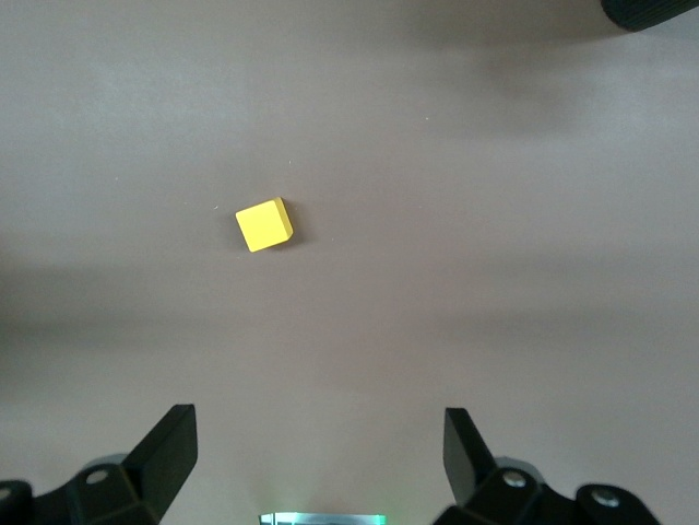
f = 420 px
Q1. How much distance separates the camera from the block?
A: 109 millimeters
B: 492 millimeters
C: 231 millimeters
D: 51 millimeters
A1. B

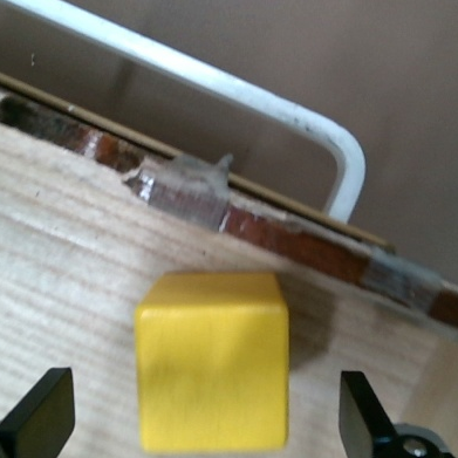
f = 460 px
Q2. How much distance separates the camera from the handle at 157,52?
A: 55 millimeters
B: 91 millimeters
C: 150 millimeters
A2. C

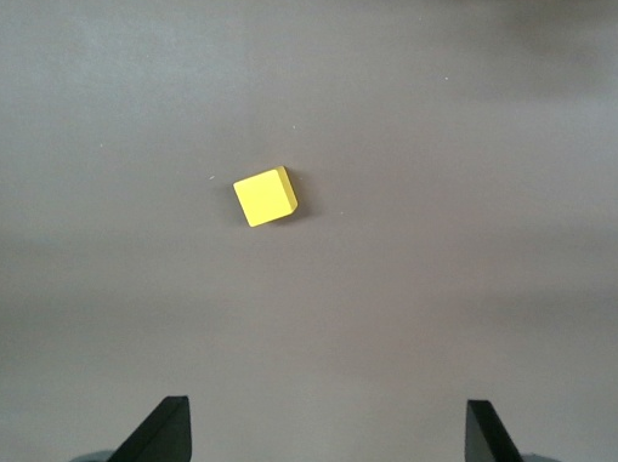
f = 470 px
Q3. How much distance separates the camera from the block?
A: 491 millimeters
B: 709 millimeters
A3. A

